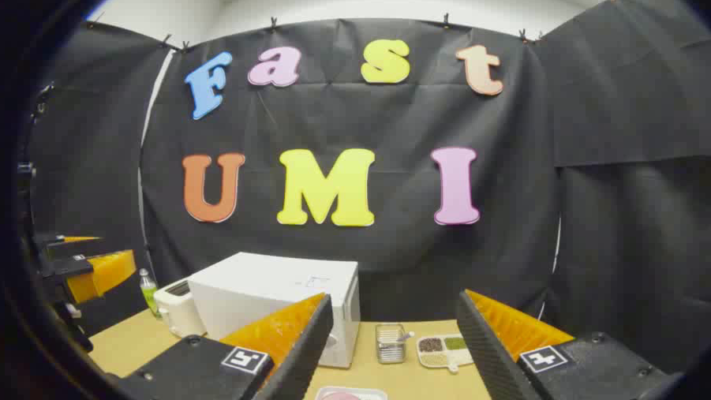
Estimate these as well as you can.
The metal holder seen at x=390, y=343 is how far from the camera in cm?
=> 54.9 cm
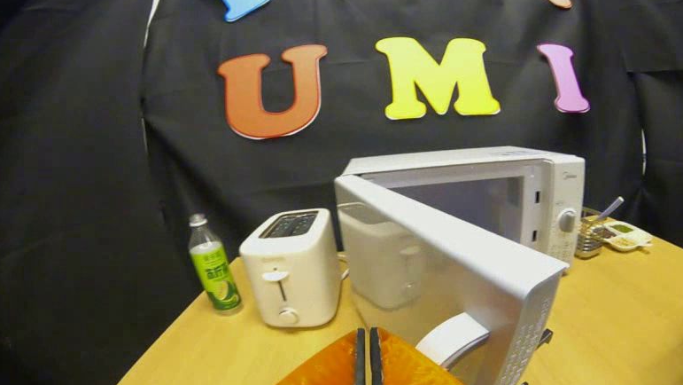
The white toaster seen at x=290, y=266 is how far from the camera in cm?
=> 36.4 cm
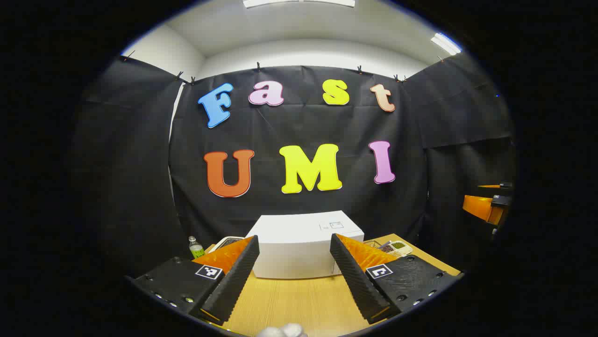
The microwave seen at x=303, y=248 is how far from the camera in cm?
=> 39.6 cm
